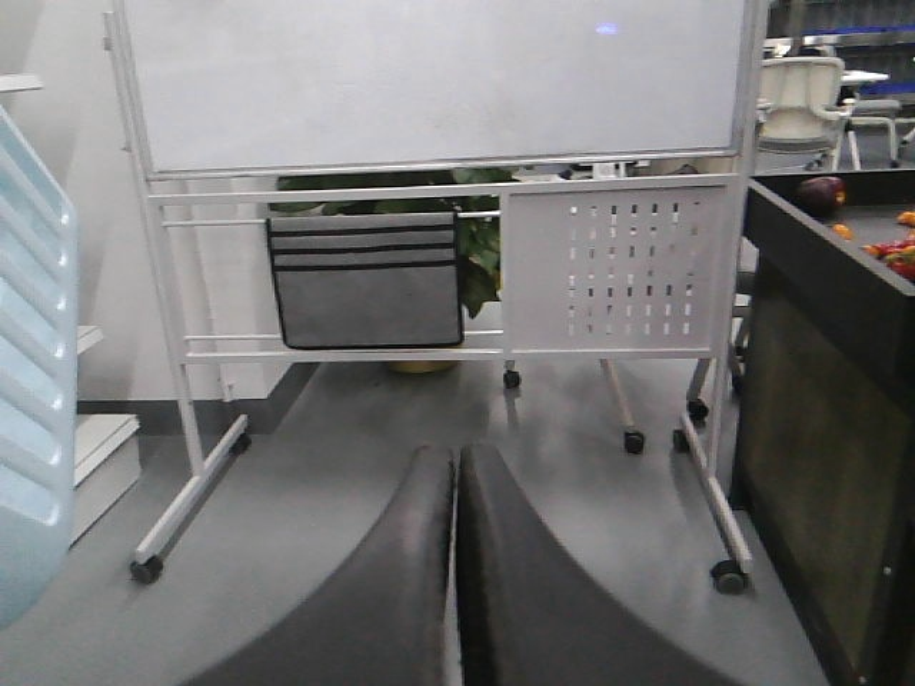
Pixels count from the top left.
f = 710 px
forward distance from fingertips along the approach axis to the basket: 0.109 m
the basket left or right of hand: left
